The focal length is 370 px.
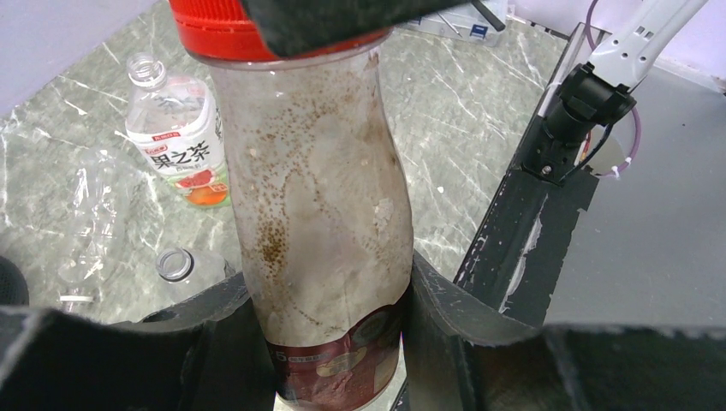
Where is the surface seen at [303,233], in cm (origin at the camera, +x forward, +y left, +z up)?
(8.2, 1.3, -0.6)

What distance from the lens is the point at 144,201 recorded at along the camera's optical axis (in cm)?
51.0

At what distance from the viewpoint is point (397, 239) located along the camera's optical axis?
9.7cm

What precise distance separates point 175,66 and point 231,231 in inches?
12.95

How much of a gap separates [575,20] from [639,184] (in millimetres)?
367

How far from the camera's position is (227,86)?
70 mm

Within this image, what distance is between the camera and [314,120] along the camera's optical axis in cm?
7.3

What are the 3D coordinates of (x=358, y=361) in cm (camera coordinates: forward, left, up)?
(10.4, 0.1, -4.3)

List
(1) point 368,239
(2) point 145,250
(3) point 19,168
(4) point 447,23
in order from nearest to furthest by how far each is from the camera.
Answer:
(1) point 368,239 < (2) point 145,250 < (3) point 19,168 < (4) point 447,23

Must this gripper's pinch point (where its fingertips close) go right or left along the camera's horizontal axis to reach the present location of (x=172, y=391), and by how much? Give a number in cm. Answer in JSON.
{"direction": "left", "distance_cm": 2.4}

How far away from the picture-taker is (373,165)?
0.277 feet

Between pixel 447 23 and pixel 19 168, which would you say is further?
pixel 447 23

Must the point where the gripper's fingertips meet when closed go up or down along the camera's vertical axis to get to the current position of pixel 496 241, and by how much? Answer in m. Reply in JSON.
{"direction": "down", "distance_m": 0.030}

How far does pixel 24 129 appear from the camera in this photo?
551 mm

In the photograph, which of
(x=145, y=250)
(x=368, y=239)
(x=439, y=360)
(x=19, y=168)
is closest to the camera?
(x=439, y=360)

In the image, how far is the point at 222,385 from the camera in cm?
7.1

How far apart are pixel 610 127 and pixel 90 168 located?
2.493 feet

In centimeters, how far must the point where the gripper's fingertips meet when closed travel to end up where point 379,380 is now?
5.1

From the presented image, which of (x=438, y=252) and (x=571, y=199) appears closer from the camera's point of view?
(x=438, y=252)

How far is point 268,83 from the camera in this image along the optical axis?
0.068m

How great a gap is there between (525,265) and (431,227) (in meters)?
0.135

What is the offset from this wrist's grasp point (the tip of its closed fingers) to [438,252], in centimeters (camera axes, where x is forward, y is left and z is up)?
(35.1, -11.0, -4.2)

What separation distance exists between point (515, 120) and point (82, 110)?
69.2 cm

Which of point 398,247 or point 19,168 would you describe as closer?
point 398,247

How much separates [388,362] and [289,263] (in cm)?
5.3

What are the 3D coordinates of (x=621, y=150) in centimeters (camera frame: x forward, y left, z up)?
(58.6, -41.7, 9.2)

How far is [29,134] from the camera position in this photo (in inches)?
21.56
